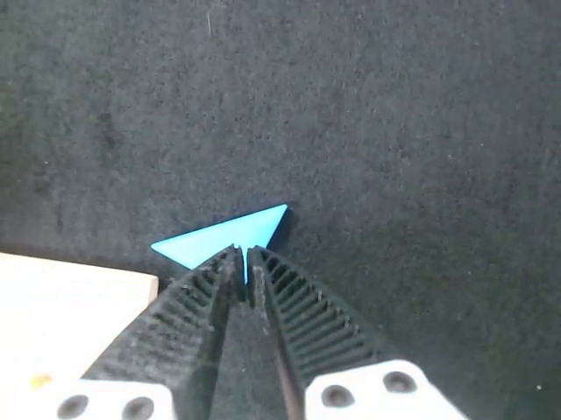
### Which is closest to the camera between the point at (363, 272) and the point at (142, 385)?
point at (142, 385)

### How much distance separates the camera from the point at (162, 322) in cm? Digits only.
9.3

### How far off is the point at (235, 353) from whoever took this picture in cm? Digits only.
14.2

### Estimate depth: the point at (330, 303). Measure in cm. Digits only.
10.0

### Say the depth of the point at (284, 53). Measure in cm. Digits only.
14.0

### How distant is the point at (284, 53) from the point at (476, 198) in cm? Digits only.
8.4

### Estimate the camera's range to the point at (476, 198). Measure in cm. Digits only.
13.8

